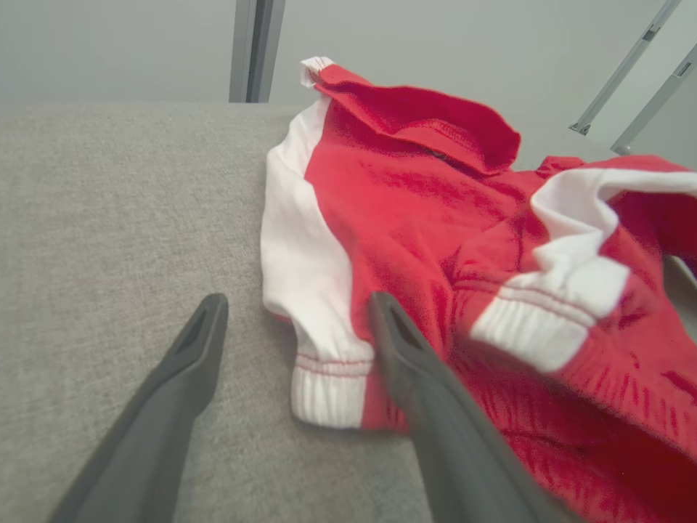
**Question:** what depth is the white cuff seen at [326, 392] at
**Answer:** I'd estimate 9.4 cm.

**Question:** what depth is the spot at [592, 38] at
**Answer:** I'd estimate 85.9 cm.

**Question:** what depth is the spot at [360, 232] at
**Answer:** I'd estimate 12.4 cm.

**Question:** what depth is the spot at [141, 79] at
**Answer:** I'd estimate 44.4 cm.

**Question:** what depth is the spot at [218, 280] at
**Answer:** I'd estimate 12.3 cm.

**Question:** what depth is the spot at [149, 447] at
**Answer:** I'd estimate 5.6 cm.

